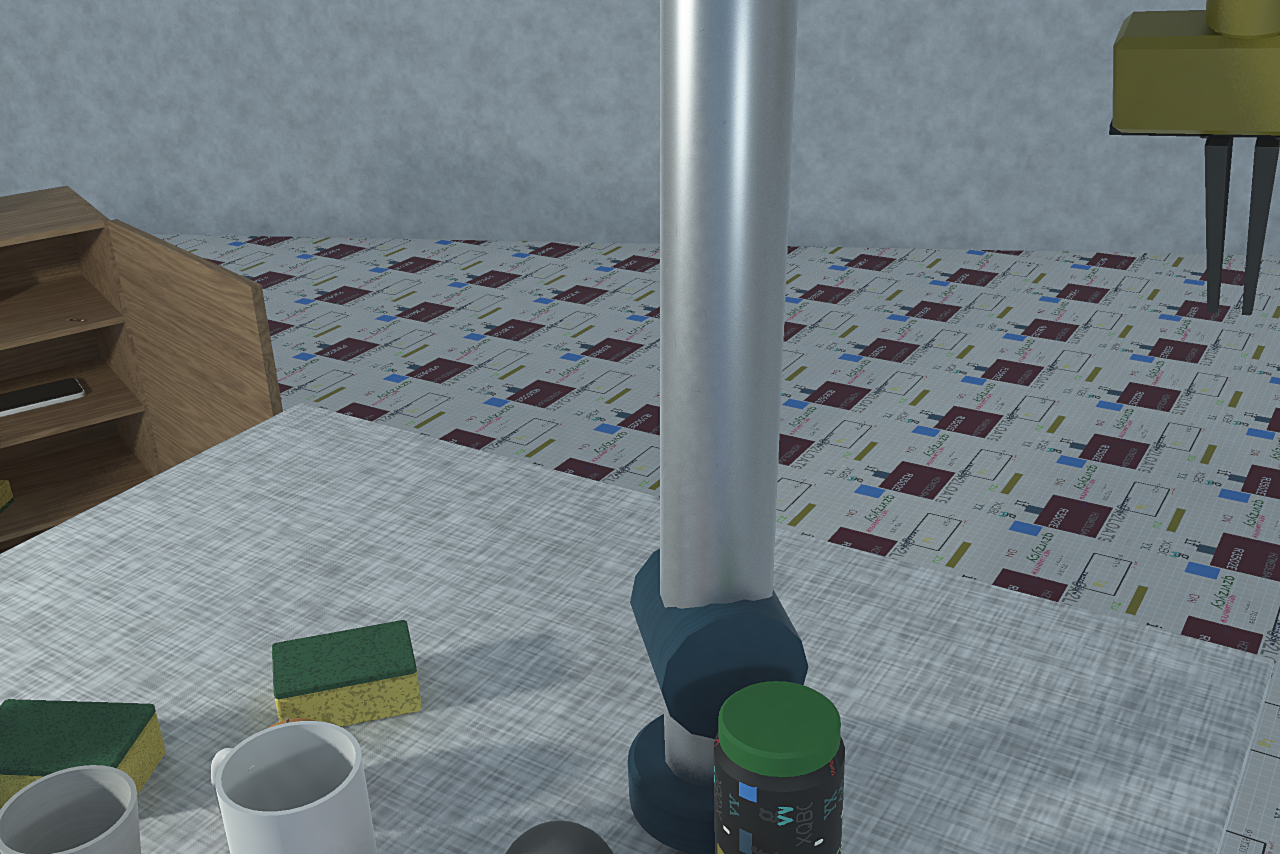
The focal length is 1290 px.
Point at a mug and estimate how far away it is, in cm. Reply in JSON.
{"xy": [291, 782], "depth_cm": 72.3}
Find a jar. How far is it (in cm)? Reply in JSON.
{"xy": [778, 772], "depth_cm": 62.8}
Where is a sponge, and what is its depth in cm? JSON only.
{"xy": [75, 740], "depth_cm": 80.6}
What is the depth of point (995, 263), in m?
3.696
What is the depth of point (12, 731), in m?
0.816
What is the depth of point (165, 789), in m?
0.822
